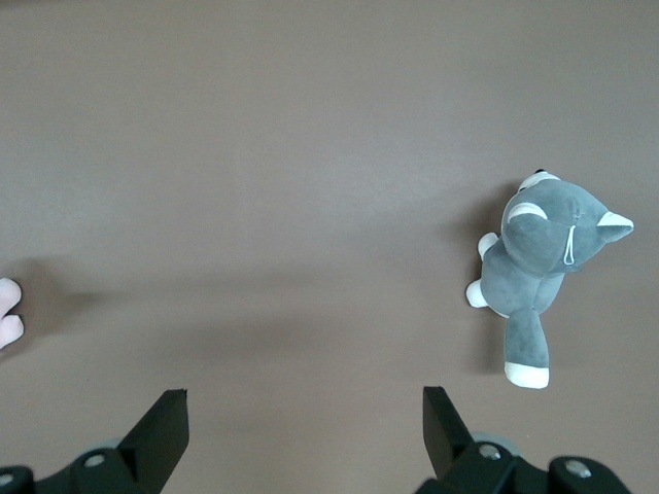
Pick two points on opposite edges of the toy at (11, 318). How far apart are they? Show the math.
True size: about 9.1 cm
Edge pixels: (11, 280), (11, 342)
Apparent size = 342 - 280 = 62 px
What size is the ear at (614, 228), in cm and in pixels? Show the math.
True size: about 3.1 cm
Edge pixels: (603, 216), (622, 236)
Apparent size = sqrt((622 - 603)^2 + (236 - 216)^2) = 28 px
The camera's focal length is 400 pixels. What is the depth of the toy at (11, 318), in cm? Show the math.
Distance from the camera = focal length * true size / apparent size = 400 * 9.1 / 62 = 58.7 cm
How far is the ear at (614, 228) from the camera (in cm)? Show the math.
Distance from the camera = focal length * true size / apparent size = 400 * 3.1 / 28 = 44.3 cm
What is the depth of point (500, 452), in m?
0.101
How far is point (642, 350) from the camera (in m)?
0.608
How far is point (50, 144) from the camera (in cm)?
58.2
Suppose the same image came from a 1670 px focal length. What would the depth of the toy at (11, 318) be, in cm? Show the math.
Distance from the camera = focal length * true size / apparent size = 1670 * 9.1 / 62 = 245.1 cm
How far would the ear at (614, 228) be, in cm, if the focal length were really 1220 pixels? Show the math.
Distance from the camera = focal length * true size / apparent size = 1220 * 3.1 / 28 = 135.1 cm
